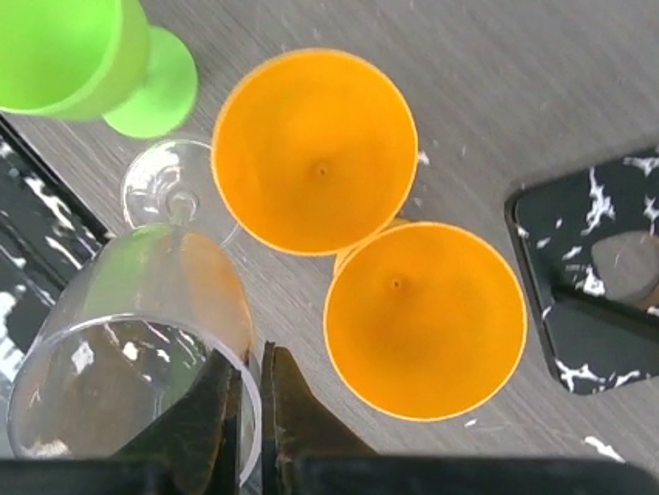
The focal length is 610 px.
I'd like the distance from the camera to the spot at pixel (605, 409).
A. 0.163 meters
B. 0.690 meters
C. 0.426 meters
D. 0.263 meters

C.

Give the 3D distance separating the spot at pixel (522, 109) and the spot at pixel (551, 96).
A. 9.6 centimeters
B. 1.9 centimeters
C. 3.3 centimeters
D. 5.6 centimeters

B.

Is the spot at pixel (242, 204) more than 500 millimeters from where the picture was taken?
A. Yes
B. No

B.

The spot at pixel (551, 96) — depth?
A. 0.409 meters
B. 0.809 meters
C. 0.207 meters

A.

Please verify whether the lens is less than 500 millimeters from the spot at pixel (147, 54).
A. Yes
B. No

A.

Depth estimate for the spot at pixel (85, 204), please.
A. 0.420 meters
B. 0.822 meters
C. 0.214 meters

A.

